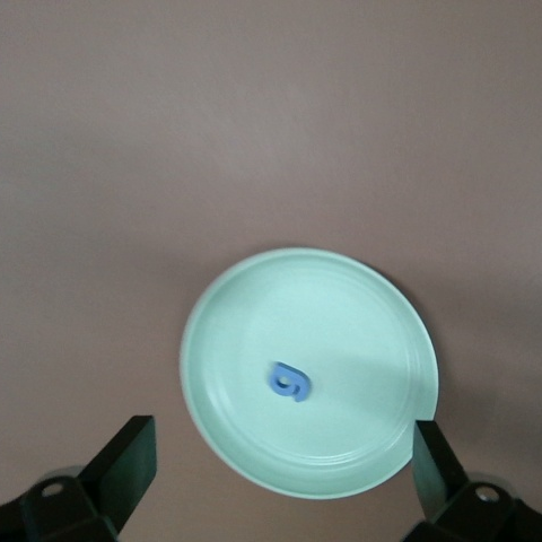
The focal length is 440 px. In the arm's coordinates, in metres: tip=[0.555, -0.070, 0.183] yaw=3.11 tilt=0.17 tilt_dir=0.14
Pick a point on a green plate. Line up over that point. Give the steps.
Green plate: pixel (307, 361)
Going straight down, the gripper lands at: (339, 327)
Offset right in the image: about -0.026 m
Offset up in the image: about -0.030 m
Image right, in the arm's axes = (cos(yaw), sin(yaw)) = (cos(3.11), sin(3.11)) = (-1.000, 0.032)
Image up, in the arm's axes = (-sin(yaw), cos(yaw)) = (-0.032, -1.000)
Move = offset right * image right + offset up * image up = -0.026 * (-1.000, 0.032) + (-0.030) * (-0.032, -1.000) = (0.027, 0.029) m
Target = tip + move = (0.555, -0.070) + (0.027, 0.029) = (0.582, -0.041) m
Distance to move = sqrt(0.027^2 + 0.029^2) = 0.040 m
Lined up already (within 0.02 m)? 0.040 >= 0.02, so no
